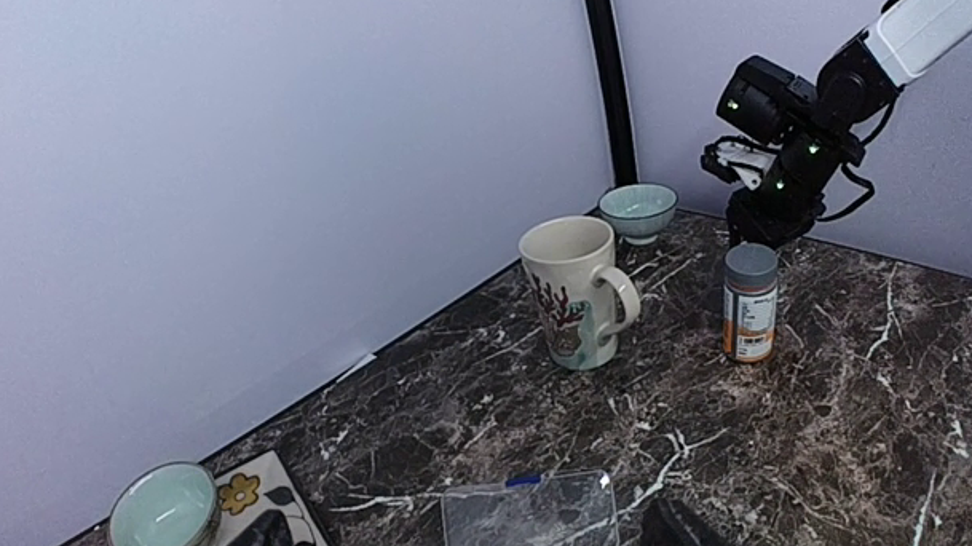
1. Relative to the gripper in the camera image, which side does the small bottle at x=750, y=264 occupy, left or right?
right
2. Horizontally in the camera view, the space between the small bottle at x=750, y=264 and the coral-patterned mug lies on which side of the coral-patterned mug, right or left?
right
